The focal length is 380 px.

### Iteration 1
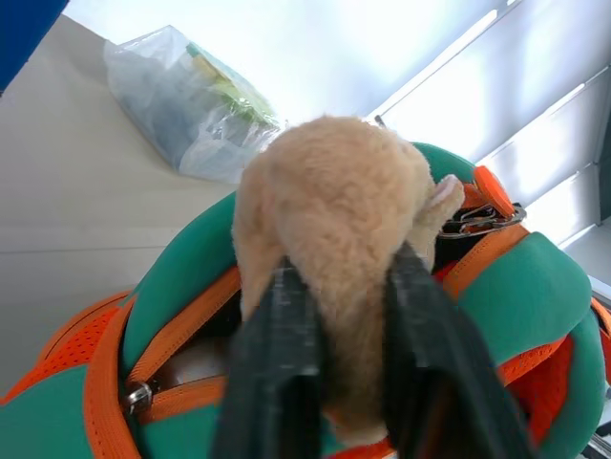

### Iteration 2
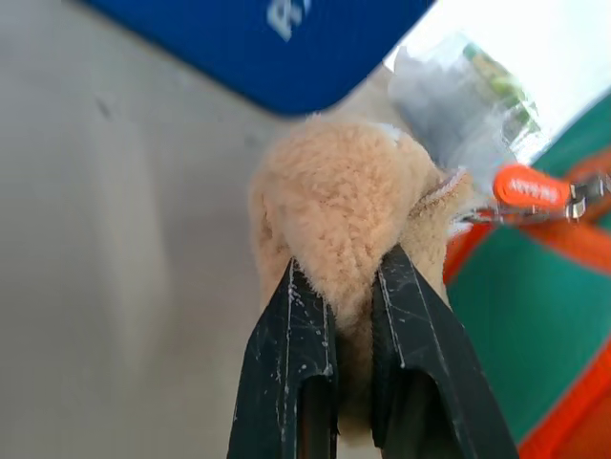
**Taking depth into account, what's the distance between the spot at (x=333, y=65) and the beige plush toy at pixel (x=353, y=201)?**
Approximately 20.9 centimeters.

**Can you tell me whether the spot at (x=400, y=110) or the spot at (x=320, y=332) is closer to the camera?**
The nearer one is the spot at (x=320, y=332).

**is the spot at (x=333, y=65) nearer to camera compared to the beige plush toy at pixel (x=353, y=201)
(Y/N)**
N

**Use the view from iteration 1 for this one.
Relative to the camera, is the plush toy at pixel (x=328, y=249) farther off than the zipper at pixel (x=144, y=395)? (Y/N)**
N

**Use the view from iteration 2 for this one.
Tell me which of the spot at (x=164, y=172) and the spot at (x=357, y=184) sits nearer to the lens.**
The spot at (x=357, y=184), I think.

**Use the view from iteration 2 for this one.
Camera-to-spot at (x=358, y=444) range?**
The depth is 7.0 centimeters.

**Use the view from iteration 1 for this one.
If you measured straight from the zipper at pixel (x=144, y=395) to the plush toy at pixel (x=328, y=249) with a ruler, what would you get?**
That's roughly 6.7 centimeters.

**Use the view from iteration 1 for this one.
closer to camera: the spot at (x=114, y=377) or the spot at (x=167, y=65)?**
The spot at (x=114, y=377).

